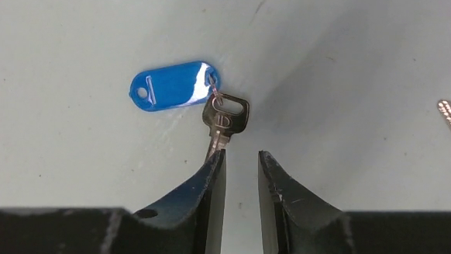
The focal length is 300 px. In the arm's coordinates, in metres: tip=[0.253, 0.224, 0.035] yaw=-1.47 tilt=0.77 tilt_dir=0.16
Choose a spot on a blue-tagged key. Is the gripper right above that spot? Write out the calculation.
Blue-tagged key: at (225, 118)
Where the gripper would land: (243, 150)
Gap right in the image ≈ -0.010 m
Gap up in the image ≈ 0.018 m
Image right, in the arm's axes = (cos(yaw), sin(yaw)) = (cos(-1.47), sin(-1.47)) = (0.101, -0.995)
Image up, in the arm's axes = (-sin(yaw), cos(yaw)) = (0.995, 0.101)
Move = gap right * image right + gap up * image up = -0.010 * (0.101, -0.995) + 0.018 * (0.995, 0.101) = (0.017, 0.012) m
New position = tip + move = (0.253, 0.224) + (0.017, 0.012) = (0.270, 0.236) m
Distance to move = sqrt(0.017^2 + 0.012^2) = 0.021 m
Lined up (within 0.02 m)? 0.021 >= 0.02, so no
